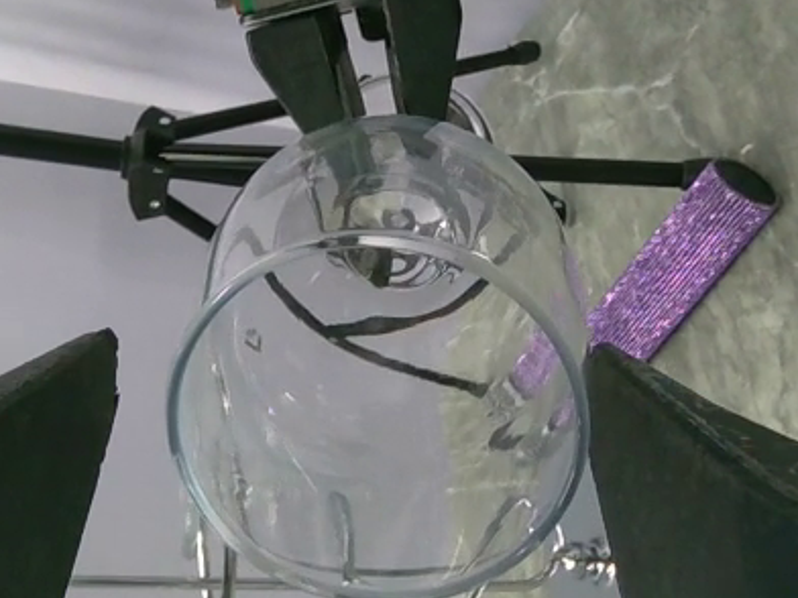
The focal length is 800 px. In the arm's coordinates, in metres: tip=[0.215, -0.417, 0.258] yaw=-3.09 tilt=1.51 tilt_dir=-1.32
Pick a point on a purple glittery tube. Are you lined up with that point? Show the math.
Purple glittery tube: pixel (729, 204)
Going straight down, the gripper lands at: (348, 360)
Gap right in the picture ≈ -0.114 m (measured in the arm's xy plane; from this camera angle, the point appears right of the landing spot)
Gap up in the picture ≈ 0.140 m
Picture right, in the arm's axes = (cos(yaw), sin(yaw)) = (cos(-3.09), sin(-3.09)) = (-0.999, -0.052)
Picture up, in the arm's axes = (-sin(yaw), cos(yaw)) = (0.052, -0.999)
Move = gap right × picture right + gap up × picture up = -0.114 × (-0.999, -0.052) + 0.140 × (0.052, -0.999) = (0.121, -0.134) m
New position = tip + move = (0.215, -0.417) + (0.121, -0.134) = (0.336, -0.551) m
Distance to move = √(0.121² + (-0.134)²) = 0.181 m
Lined up (within 0.02 m)? 0.181 ≥ 0.02, so no
